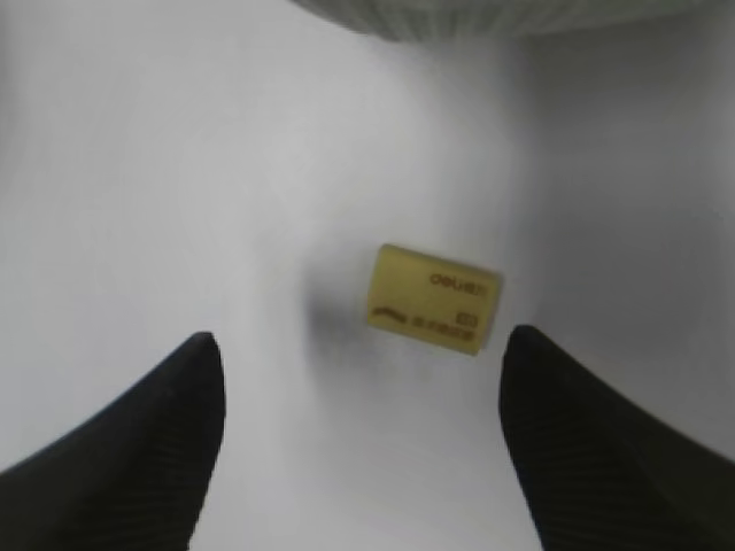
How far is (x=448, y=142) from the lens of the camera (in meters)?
0.149

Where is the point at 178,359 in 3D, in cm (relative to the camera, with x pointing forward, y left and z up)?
(10.2, 3.4, -1.9)

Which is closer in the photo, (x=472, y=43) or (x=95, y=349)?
(x=472, y=43)

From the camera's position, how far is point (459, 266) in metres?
0.149

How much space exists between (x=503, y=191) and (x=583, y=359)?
51mm

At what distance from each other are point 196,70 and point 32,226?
0.067m

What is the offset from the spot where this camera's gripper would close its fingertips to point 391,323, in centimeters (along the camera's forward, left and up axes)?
(3.0, -0.7, 0.7)

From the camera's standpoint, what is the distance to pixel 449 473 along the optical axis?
161 mm

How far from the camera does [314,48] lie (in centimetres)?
15.0

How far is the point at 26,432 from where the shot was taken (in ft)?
0.578

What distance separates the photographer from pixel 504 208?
0.491 ft

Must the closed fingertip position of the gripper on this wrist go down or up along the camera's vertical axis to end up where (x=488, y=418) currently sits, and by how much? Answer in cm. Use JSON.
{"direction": "down", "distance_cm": 2.0}

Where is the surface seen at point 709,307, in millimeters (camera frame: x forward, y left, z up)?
(147, -87, -14)

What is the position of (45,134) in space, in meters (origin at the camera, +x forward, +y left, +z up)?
(0.161, 0.092, 0.034)

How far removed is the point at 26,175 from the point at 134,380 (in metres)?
0.067

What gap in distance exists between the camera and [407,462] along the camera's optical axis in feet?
0.531

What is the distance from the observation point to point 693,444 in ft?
0.254

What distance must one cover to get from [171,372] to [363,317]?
6.9 cm

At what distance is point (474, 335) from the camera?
0.149 metres

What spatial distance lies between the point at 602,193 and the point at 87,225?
0.468ft

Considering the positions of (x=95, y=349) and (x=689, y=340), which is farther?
(x=95, y=349)

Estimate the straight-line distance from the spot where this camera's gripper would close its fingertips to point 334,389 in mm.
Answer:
44

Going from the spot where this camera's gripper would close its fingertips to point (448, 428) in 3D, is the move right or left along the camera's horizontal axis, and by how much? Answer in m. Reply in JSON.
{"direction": "right", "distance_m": 0.023}

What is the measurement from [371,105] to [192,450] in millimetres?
95
